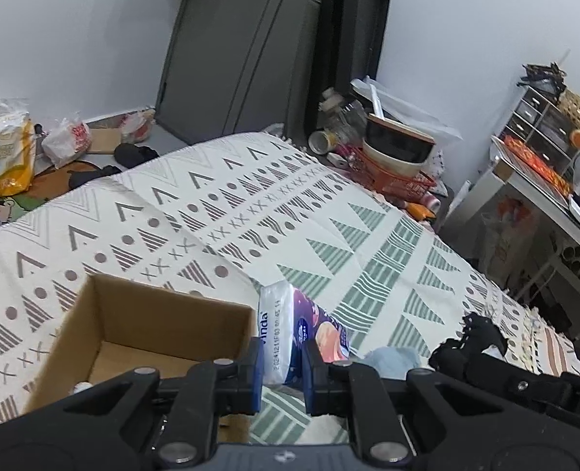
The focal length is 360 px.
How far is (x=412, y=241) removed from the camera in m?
0.663

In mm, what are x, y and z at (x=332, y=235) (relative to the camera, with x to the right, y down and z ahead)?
(70, 0, 588)

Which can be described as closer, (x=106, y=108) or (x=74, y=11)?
(x=74, y=11)

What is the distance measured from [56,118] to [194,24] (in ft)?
2.310

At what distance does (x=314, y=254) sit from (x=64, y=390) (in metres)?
0.391

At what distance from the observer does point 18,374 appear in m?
0.256

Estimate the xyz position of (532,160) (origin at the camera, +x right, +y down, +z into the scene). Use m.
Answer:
(0.601, -0.197, 0.739)

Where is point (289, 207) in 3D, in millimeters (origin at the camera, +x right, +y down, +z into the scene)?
(0, -48, 610)

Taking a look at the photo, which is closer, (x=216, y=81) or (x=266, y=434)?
(x=266, y=434)

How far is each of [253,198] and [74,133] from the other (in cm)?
97.8

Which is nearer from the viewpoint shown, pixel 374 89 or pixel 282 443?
pixel 282 443

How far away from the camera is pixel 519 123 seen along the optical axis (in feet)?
2.578

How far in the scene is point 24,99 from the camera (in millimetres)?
941

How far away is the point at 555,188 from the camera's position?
2.252ft

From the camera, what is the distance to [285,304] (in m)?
0.144

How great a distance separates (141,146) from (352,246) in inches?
42.92

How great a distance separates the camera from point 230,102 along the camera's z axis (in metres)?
1.417

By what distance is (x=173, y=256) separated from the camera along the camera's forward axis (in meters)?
0.438

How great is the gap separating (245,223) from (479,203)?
519 mm

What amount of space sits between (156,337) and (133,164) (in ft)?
3.668

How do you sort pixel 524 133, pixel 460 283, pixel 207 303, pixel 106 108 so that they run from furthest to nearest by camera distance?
1. pixel 106 108
2. pixel 524 133
3. pixel 460 283
4. pixel 207 303

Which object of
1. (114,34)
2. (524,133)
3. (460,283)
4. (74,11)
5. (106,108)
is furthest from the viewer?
(106,108)

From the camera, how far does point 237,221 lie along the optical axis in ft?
1.780
